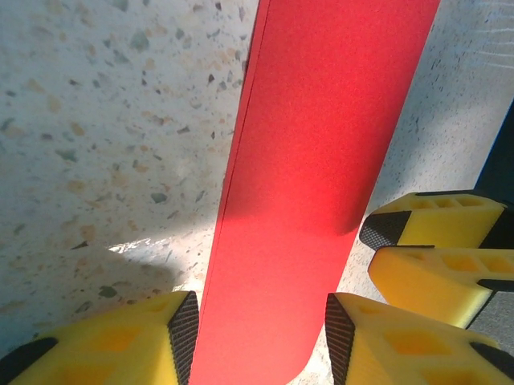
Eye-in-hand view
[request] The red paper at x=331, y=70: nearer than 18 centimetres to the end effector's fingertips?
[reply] Yes.
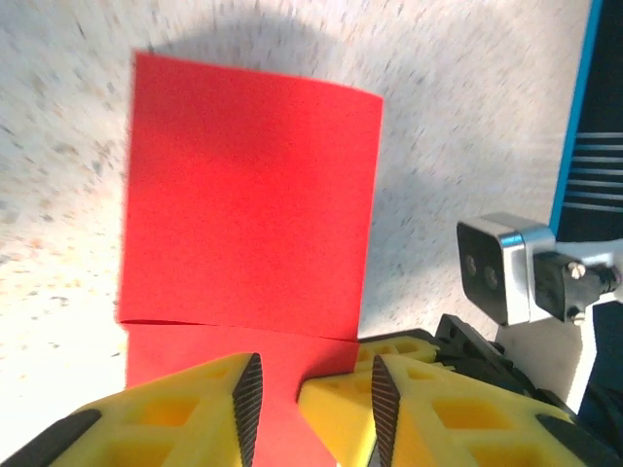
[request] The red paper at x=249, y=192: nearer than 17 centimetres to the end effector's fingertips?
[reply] Yes.
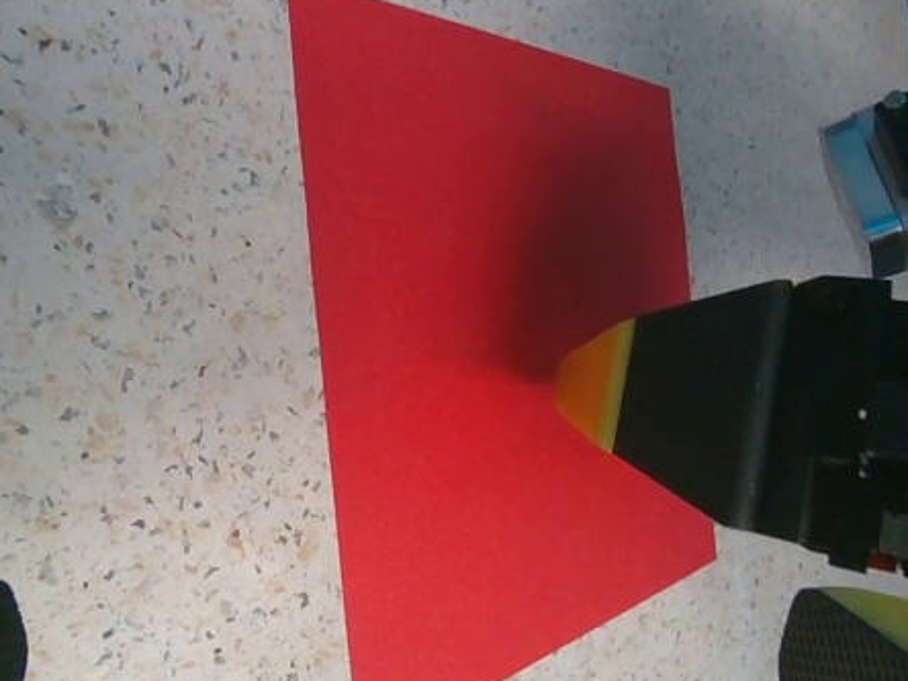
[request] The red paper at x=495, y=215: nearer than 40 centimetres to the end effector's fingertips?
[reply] Yes.
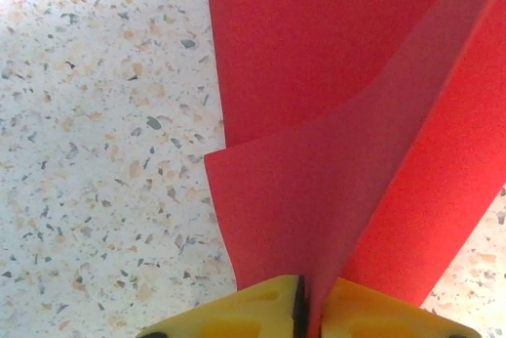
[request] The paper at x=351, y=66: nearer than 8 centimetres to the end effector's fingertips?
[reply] Yes.
